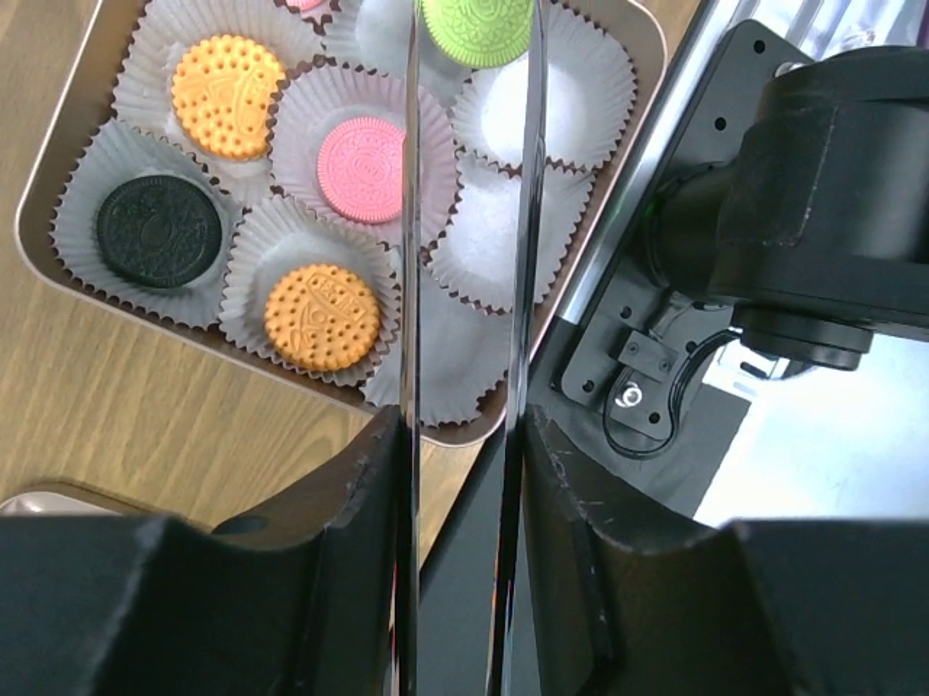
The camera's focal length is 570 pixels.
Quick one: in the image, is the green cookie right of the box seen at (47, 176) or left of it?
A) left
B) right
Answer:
B)
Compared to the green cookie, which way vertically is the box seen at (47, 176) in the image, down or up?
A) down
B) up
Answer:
A)
